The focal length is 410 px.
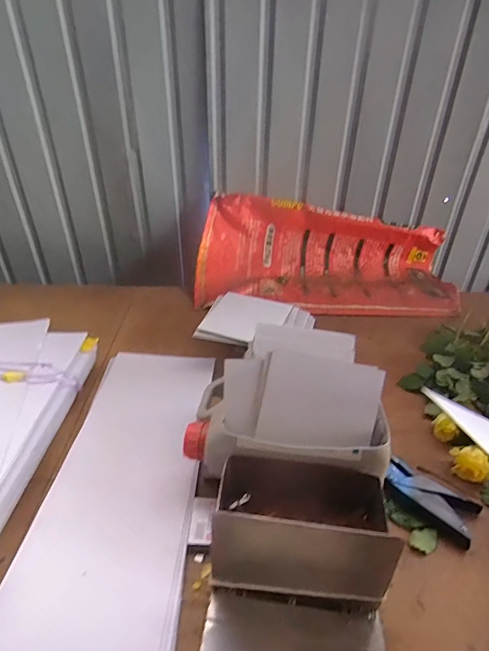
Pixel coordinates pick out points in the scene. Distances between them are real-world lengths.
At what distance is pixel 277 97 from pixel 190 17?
27.5cm

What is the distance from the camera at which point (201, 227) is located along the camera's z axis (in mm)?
1229

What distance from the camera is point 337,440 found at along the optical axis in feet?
1.87

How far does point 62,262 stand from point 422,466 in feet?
3.83

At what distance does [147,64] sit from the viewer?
3.343 ft

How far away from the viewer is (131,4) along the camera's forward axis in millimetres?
954

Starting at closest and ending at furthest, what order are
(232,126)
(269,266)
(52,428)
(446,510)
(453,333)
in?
(446,510) → (52,428) → (453,333) → (232,126) → (269,266)

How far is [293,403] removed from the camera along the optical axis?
1.913 feet

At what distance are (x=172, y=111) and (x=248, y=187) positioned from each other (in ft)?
0.93

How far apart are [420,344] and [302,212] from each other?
0.50 meters

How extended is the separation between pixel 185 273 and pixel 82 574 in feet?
3.00

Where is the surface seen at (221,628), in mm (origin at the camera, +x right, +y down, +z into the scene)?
(-26, 348, 475)

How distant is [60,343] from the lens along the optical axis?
0.82m

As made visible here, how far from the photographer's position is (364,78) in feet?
3.63

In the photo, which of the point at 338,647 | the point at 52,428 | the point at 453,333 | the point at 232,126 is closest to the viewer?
the point at 338,647

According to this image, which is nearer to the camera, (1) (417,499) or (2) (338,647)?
(2) (338,647)

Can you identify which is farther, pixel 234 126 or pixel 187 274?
pixel 187 274

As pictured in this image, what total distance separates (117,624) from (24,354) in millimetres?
495

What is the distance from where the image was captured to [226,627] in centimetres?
47.7

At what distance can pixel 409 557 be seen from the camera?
557mm

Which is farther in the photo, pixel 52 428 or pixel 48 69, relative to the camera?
pixel 48 69

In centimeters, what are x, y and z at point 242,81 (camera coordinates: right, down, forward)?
(-0.6, -62.2, 105.4)

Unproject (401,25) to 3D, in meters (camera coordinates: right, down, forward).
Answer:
(0.388, -0.743, 1.026)
